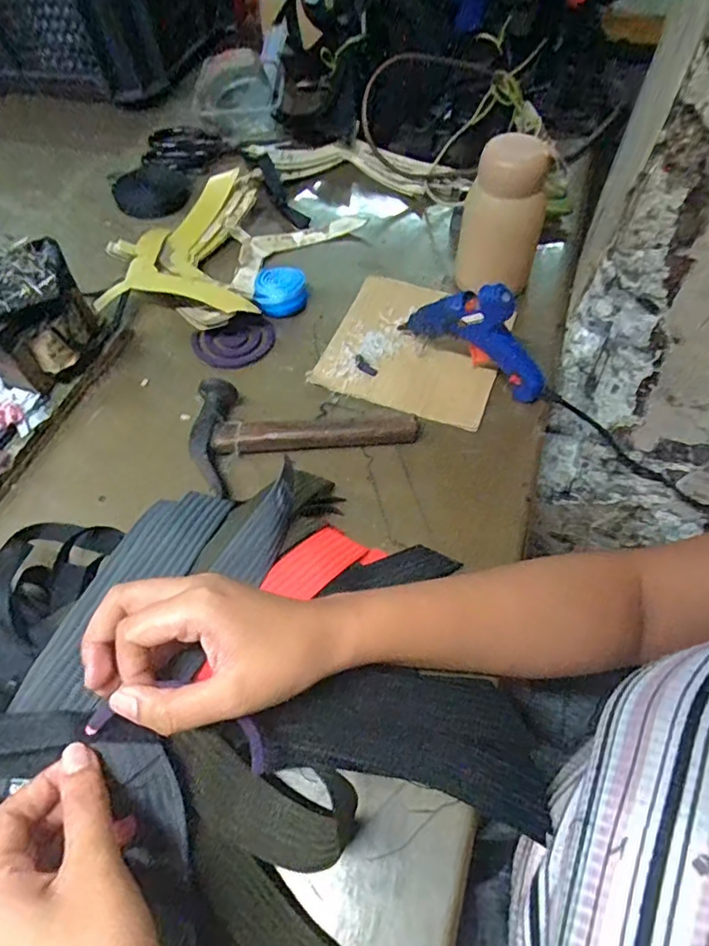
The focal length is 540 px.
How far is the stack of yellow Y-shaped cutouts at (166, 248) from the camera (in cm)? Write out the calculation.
Edges: (94, 306), (257, 306)
Real size ≈ 17.5 cm
Size in pixels = 257 - 94 = 163 px
Depth = focal length · real size / size in pixels = 540 · 17.5 / 163 = 58.0 cm
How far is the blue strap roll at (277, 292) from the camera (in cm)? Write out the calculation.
Edges: (253, 293), (308, 293)
Real size ≈ 5.6 cm
Size in pixels = 308 - 253 = 55 px
Depth = focal length · real size / size in pixels = 540 · 5.6 / 55 = 55.0 cm
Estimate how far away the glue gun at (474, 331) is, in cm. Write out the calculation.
Edges: (412, 313), (546, 395)
Real size ≈ 13.4 cm
Size in pixels = √((546 - 412)² + (395 - 313)²) = 157 px
Depth = focal length · real size / size in pixels = 540 · 13.4 / 157 = 46.1 cm
